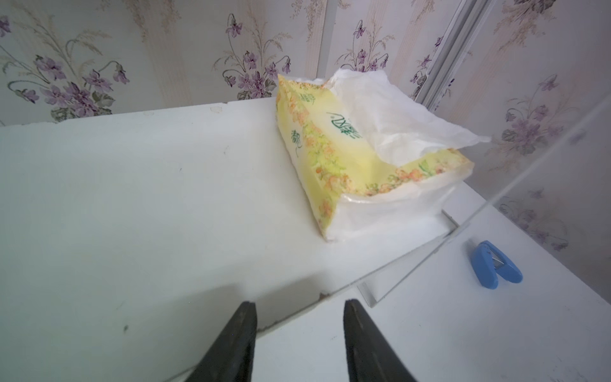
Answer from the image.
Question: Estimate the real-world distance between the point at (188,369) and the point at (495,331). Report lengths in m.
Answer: My estimate is 0.354 meters.

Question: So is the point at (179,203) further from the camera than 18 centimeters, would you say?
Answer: no

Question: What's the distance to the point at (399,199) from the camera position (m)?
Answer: Maybe 0.113 meters.

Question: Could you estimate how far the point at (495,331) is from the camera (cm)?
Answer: Looks like 26.8 centimeters.

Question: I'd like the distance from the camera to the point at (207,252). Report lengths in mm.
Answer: The point at (207,252) sits about 116 millimeters away.

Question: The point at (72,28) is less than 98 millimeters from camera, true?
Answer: no

